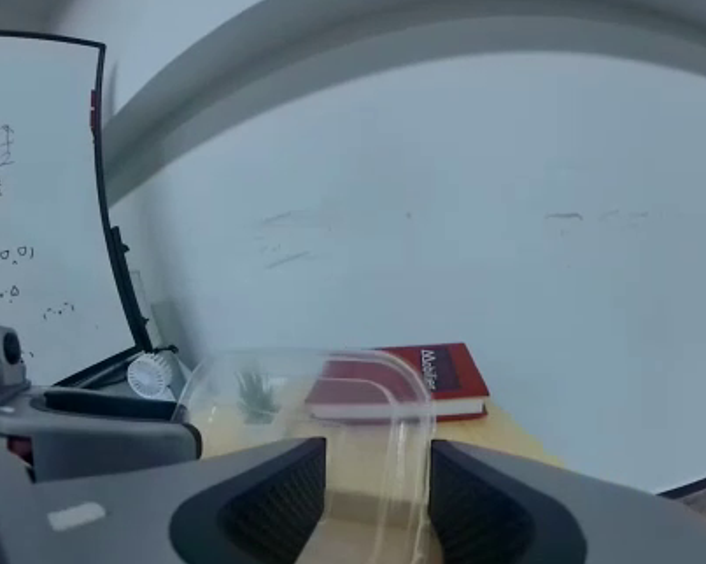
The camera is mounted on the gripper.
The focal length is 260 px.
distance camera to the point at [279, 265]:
63.8 cm
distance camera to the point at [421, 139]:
47.8 cm
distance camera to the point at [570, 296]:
42.4 cm
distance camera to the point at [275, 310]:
66.5 cm
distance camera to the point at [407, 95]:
46.8 cm
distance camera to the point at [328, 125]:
53.2 cm
